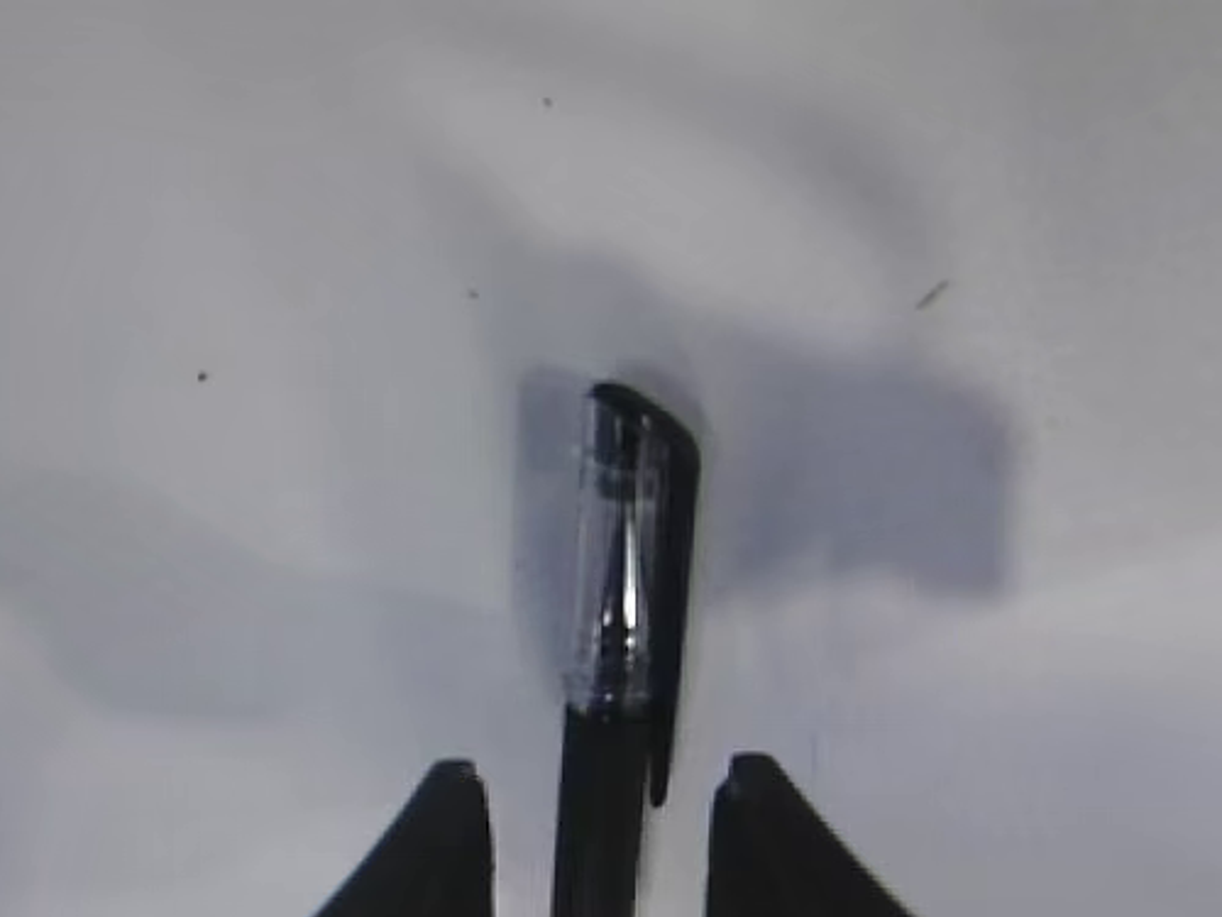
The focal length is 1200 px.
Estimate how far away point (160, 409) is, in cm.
13.8
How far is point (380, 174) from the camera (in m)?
0.13
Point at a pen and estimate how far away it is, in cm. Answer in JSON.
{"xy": [641, 453], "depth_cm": 12.8}
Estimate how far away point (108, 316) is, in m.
0.14
